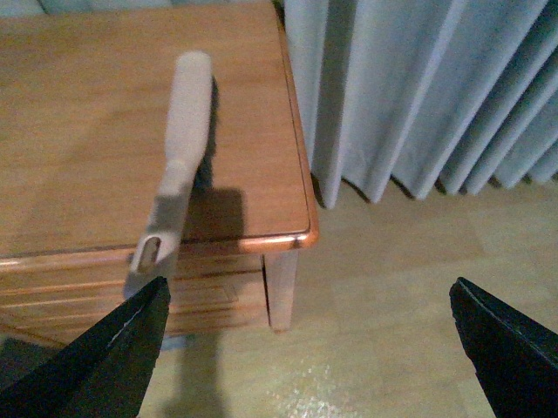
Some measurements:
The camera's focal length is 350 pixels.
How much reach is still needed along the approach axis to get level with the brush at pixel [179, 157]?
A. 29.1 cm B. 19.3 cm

B

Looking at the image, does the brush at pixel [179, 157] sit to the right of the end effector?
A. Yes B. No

B

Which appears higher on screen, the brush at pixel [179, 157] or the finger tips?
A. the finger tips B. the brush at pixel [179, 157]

B

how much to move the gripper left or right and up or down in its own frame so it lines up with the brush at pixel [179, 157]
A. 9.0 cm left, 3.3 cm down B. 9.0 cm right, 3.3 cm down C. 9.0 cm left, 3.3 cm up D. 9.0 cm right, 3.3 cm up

A

